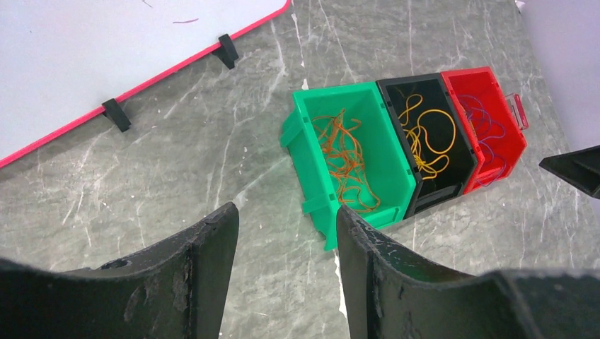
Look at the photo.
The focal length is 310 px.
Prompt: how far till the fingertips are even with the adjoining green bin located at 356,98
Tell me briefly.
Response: Looks like 236 mm.

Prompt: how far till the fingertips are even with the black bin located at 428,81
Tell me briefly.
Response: Looks like 286 mm.

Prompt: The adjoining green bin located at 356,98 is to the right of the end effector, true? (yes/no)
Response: Yes.

